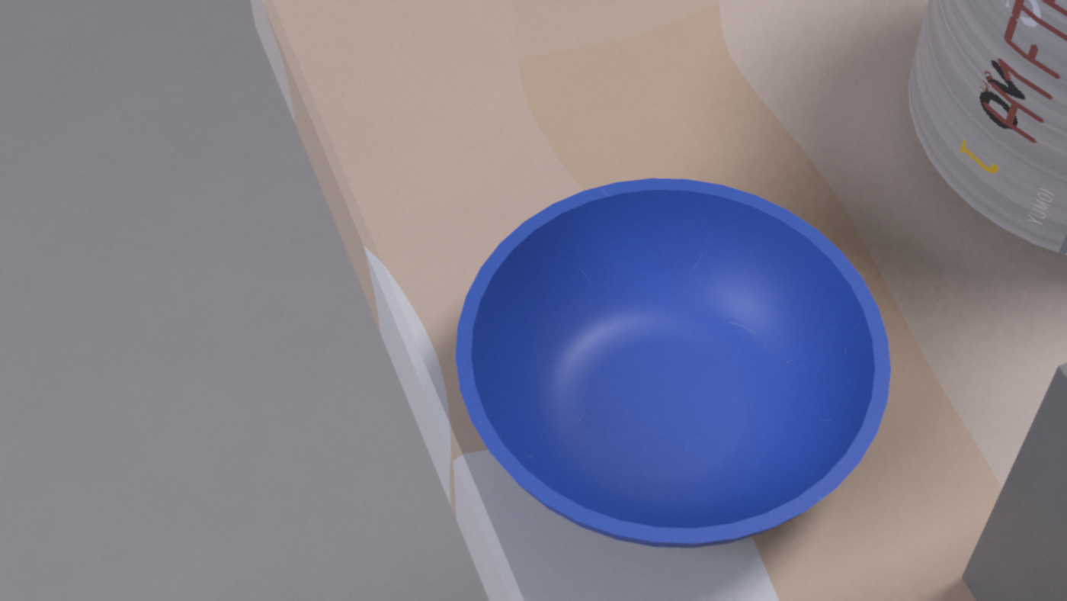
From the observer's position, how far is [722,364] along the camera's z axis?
364mm

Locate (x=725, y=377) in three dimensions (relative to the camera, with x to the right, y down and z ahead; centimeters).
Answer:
(3.9, 1.6, 36.2)

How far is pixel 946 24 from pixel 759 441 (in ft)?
0.312

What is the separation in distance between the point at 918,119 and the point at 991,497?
0.090 meters

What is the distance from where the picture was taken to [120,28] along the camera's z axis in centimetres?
142.4

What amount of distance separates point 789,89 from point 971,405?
9.0cm

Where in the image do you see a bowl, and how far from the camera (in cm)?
(672,362), 36.4 cm

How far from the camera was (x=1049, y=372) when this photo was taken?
14.48 inches

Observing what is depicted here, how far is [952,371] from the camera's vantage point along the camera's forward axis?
36.8cm

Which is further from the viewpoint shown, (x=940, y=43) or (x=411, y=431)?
(x=411, y=431)

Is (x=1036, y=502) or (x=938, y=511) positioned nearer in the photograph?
(x=1036, y=502)

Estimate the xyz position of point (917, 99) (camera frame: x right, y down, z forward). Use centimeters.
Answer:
(8.5, -4.4, 39.4)

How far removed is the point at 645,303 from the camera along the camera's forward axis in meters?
0.370

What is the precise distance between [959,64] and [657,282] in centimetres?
7.6

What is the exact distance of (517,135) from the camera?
0.403 metres

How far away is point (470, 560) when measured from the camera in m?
1.158

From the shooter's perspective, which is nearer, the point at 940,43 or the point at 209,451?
the point at 940,43

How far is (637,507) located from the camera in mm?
343
